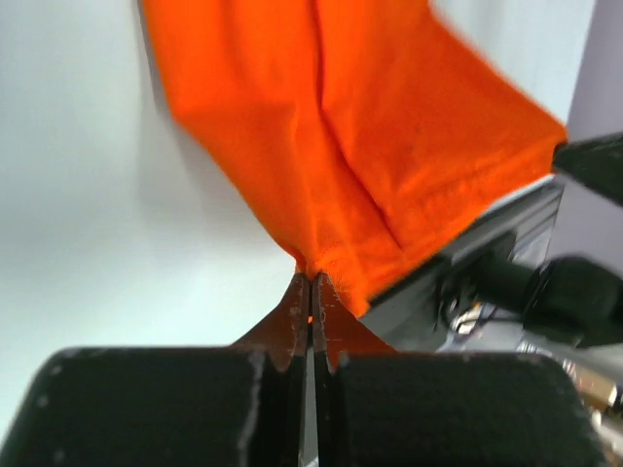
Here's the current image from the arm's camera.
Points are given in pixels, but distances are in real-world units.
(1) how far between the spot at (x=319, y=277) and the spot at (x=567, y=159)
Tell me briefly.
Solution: Approximately 18.4 cm.
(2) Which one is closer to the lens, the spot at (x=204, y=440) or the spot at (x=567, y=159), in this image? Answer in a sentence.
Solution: That would be the spot at (x=204, y=440).
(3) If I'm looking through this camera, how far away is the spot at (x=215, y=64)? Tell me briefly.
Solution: 17.5 cm from the camera.
